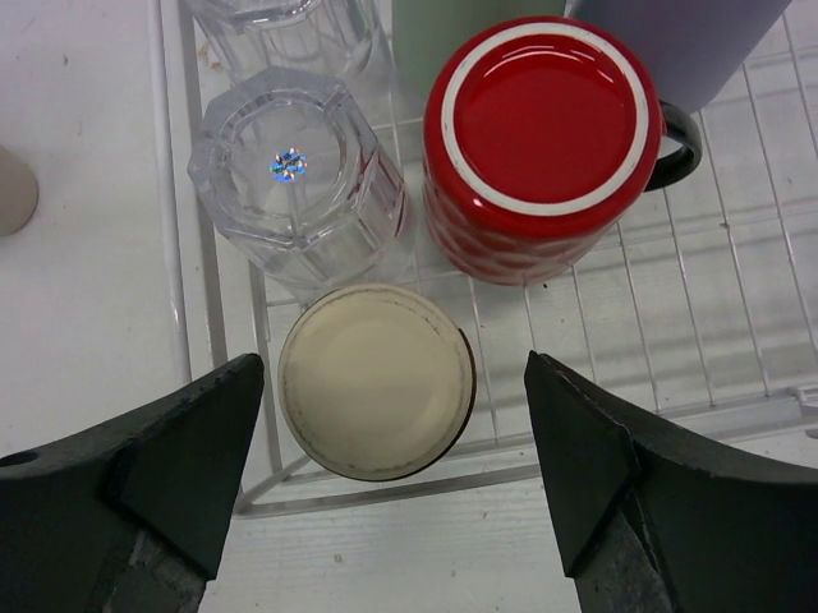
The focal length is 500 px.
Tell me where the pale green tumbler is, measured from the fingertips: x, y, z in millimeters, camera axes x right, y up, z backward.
(14, 142, -58)
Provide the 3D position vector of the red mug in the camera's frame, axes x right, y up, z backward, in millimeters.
(44, 64, -168)
